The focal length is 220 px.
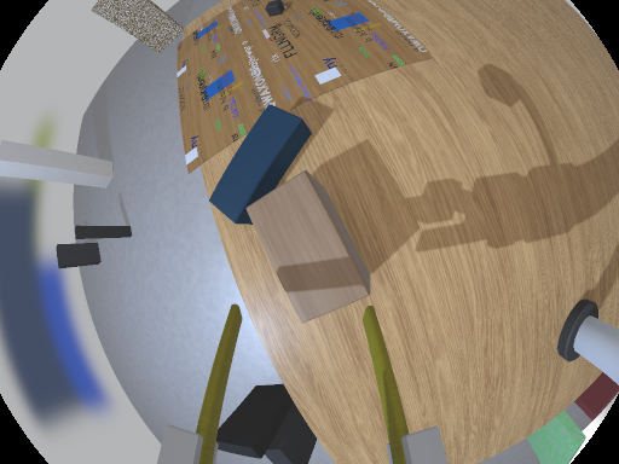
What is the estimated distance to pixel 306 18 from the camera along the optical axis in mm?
210

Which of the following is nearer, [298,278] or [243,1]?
[298,278]

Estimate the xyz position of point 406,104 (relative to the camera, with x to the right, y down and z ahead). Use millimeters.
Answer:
(101, -133, 184)

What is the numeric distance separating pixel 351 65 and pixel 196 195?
141.5cm

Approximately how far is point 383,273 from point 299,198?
0.359 feet

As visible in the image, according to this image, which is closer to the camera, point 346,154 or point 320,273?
point 320,273

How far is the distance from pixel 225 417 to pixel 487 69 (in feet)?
8.038

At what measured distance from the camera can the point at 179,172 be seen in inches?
55.00

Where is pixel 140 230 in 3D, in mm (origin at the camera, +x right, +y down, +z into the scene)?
(-1521, -16, 1549)

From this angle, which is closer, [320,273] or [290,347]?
[320,273]

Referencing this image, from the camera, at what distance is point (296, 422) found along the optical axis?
2.885ft

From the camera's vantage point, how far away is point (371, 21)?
7.32 inches

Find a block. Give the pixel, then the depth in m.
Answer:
(310, 248), 0.146 m

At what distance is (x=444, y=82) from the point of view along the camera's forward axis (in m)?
0.170

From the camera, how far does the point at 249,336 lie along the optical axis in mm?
1244

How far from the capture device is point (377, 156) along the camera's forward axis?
19.4 centimetres

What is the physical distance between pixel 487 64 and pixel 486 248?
0.774ft

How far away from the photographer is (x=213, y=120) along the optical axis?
0.246 metres
